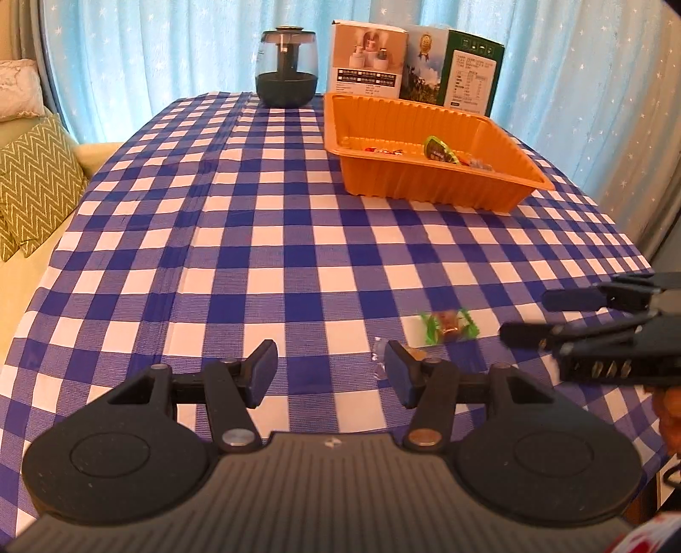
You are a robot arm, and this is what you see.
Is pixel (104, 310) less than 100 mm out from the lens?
No
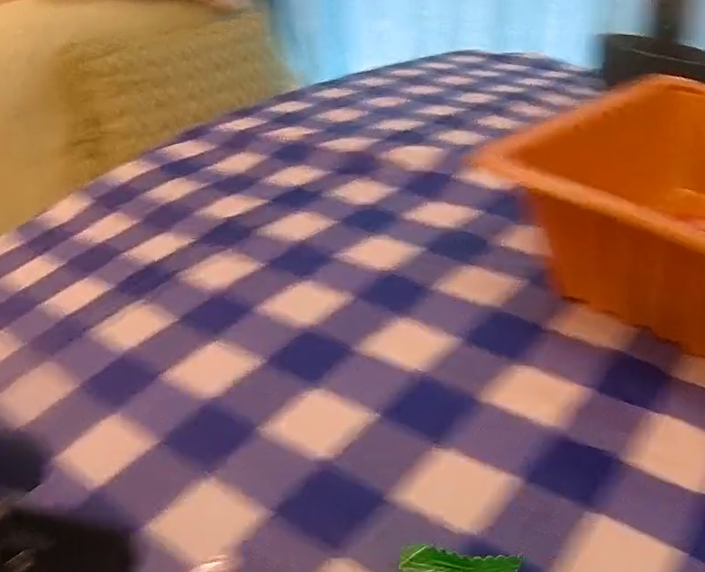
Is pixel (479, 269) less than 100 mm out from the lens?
No
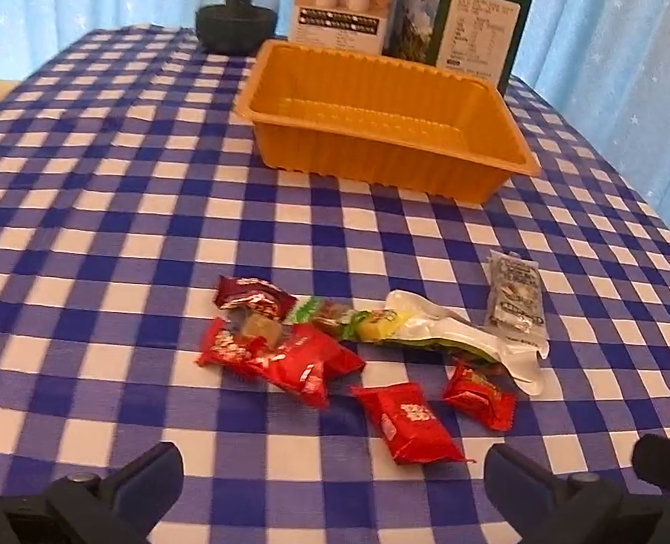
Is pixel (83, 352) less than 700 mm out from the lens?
Yes
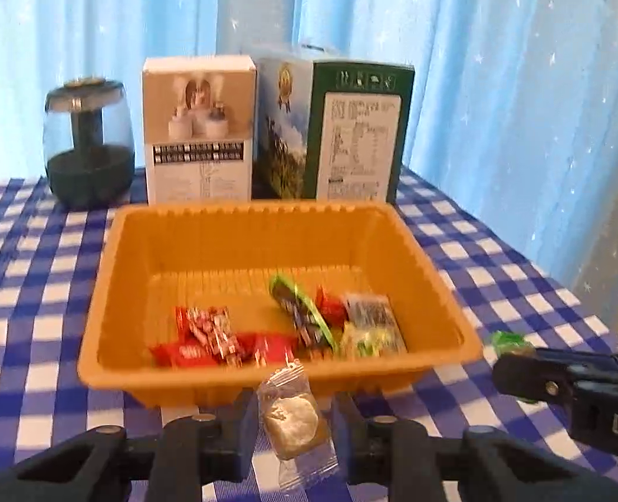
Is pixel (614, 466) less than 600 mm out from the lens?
Yes
